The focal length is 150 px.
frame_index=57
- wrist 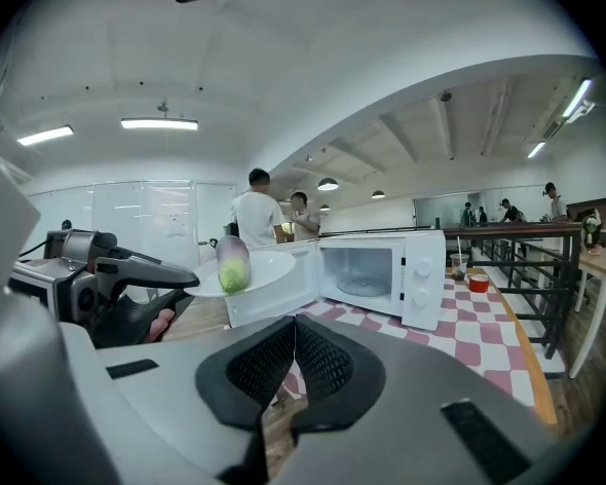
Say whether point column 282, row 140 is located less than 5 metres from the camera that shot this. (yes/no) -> yes
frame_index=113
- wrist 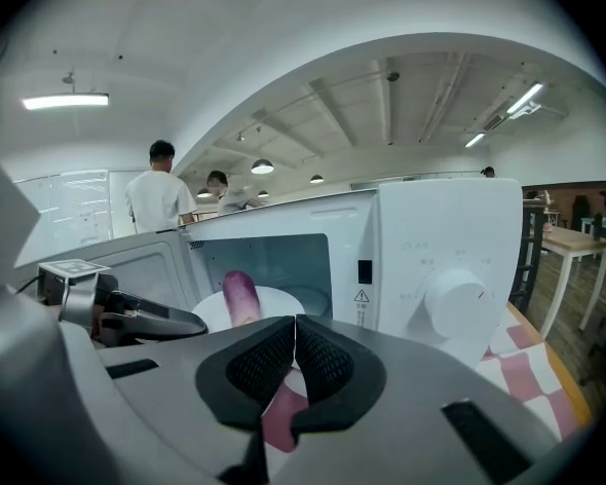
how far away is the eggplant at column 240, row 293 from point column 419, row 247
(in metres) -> around 0.20 metres
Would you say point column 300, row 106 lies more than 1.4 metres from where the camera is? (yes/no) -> yes
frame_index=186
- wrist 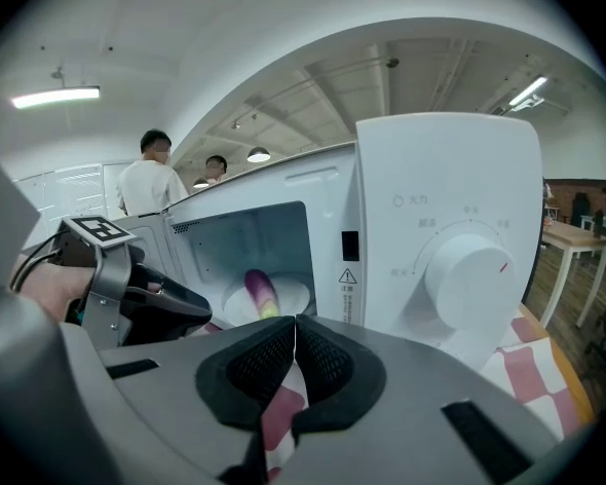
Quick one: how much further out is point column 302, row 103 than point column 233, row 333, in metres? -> around 3.00 metres
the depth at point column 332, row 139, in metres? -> around 4.86 metres
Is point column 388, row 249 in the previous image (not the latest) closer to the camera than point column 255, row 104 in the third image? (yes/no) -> yes
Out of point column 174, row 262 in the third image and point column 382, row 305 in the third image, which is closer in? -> point column 382, row 305 in the third image
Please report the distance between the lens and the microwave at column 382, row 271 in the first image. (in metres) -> around 0.66 metres
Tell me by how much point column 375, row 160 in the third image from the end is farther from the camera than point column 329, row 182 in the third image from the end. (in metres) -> around 1.08 metres
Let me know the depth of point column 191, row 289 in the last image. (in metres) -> around 0.27 metres
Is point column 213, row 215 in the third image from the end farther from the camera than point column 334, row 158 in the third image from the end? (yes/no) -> no
